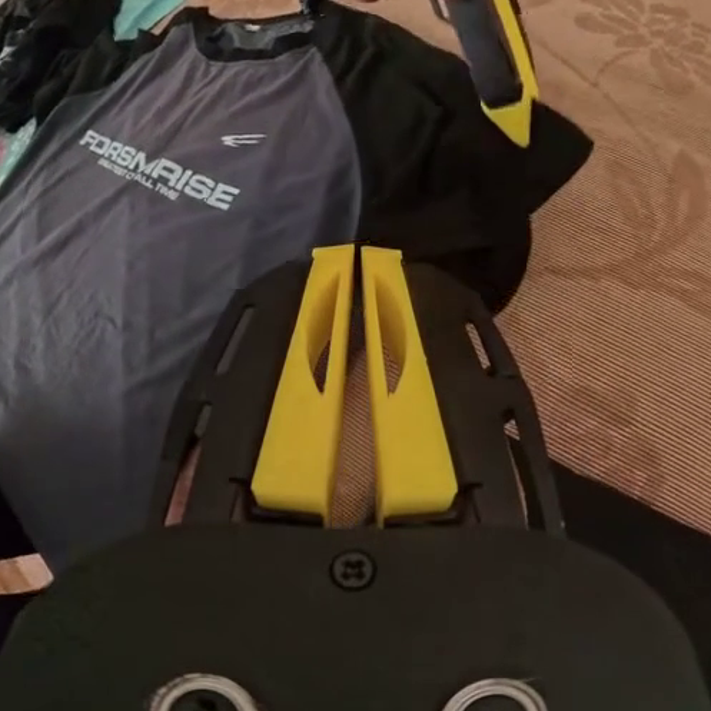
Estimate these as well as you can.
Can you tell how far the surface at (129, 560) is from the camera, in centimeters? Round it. Approx. 5 cm.
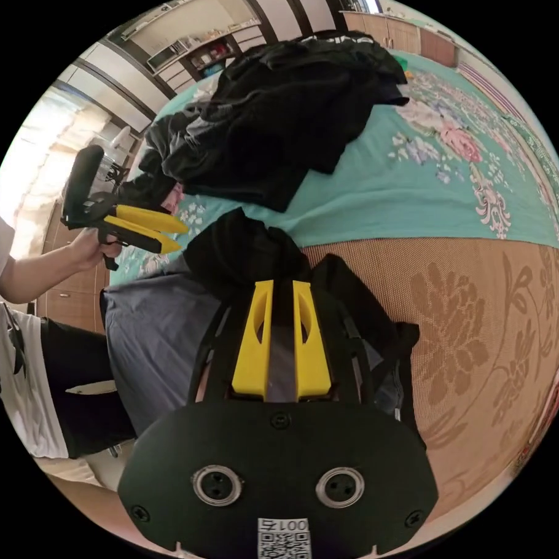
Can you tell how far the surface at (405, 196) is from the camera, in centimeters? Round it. Approx. 25 cm.
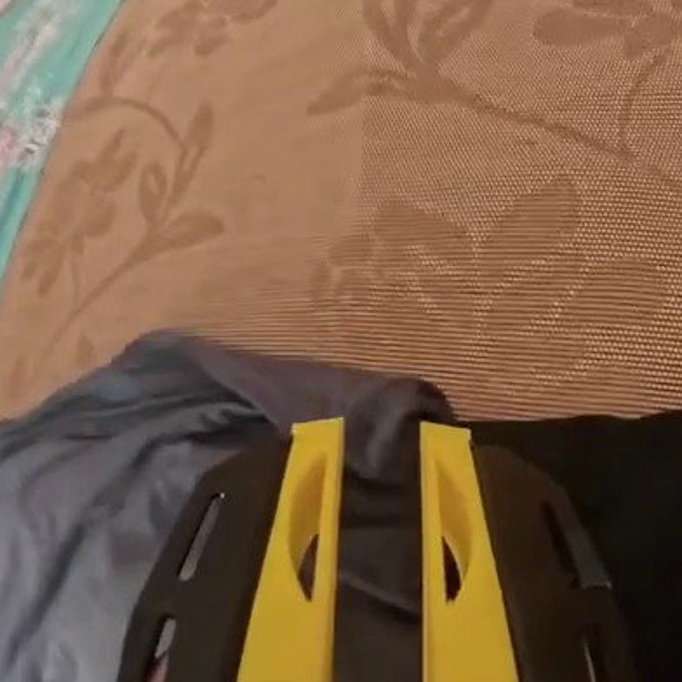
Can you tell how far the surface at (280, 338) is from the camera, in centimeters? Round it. Approx. 29 cm.
